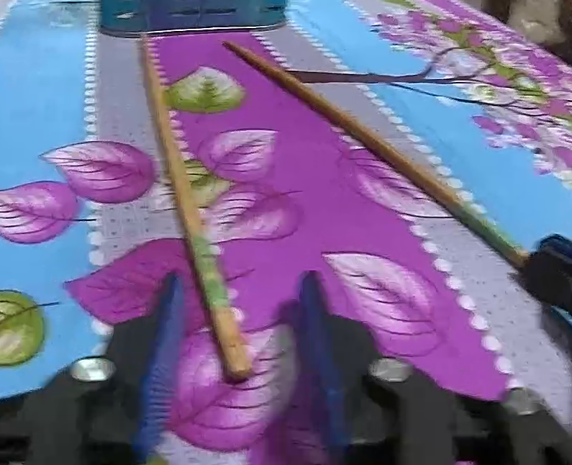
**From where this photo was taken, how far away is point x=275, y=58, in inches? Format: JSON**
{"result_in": 10.2}

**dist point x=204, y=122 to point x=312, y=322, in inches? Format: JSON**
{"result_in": 5.0}

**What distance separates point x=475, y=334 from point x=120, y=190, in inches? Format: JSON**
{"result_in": 5.4}

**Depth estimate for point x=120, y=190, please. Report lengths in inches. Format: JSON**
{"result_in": 6.2}

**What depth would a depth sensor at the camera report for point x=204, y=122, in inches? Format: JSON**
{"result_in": 7.8}

